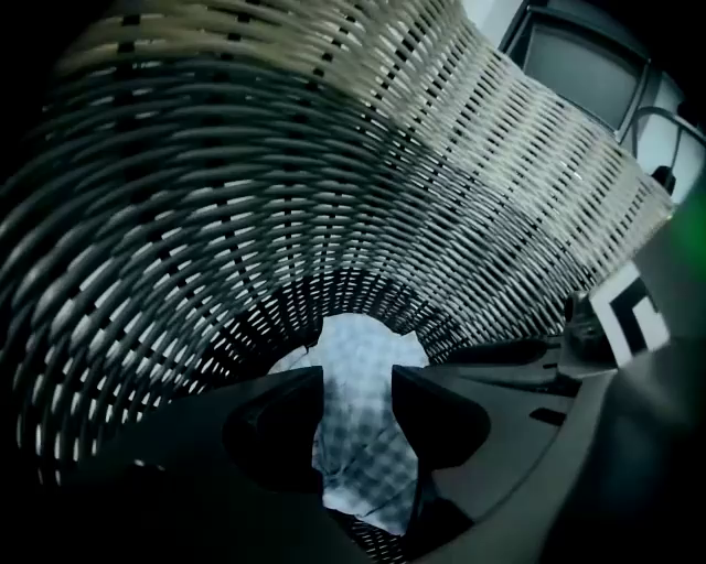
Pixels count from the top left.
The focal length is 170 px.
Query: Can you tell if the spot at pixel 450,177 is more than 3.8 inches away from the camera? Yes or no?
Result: Yes.
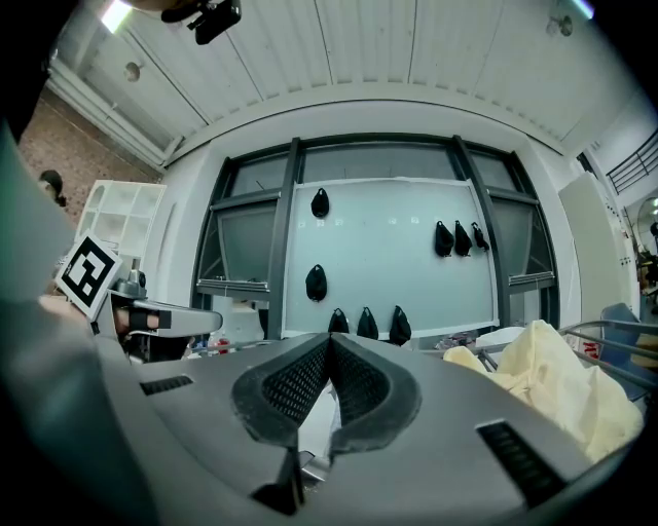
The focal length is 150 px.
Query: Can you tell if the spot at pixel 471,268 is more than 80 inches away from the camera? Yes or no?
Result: No.
